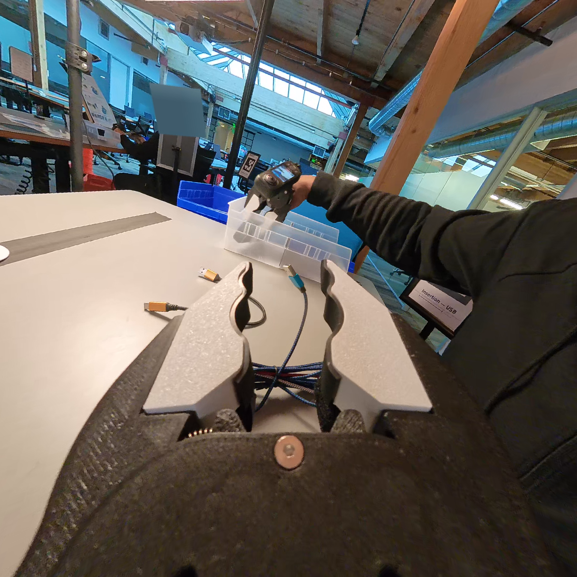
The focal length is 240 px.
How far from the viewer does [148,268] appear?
37.3 centimetres

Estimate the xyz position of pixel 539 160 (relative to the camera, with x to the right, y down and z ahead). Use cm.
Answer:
(362.8, -185.9, 350.3)

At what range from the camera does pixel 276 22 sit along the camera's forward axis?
459.0 centimetres

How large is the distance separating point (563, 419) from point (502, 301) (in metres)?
0.144

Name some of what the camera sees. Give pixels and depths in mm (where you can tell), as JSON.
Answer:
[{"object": "clear plastic divider bin", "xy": [281, 246]}, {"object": "grey table", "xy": [78, 312], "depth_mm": 253}, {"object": "grey tape strip", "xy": [81, 232], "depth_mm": 396}, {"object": "blue bin", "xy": [199, 199]}, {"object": "blue braided USB cable", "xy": [295, 344]}, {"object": "black cable", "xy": [156, 306]}]

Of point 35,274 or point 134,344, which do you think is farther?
point 35,274

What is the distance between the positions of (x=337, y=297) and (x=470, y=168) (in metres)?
4.655

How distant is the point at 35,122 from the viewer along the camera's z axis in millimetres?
1653

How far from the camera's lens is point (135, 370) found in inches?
2.84

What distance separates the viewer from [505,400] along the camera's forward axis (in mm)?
265

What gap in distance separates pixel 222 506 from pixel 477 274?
45.0 centimetres

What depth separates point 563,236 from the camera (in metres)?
0.287

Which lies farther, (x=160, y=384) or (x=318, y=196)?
(x=318, y=196)

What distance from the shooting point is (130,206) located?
577mm

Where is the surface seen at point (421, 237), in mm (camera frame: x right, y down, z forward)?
(242, -93, 440)

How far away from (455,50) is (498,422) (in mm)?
1944

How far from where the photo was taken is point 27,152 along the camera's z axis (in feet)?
4.818

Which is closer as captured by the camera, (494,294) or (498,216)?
(494,294)
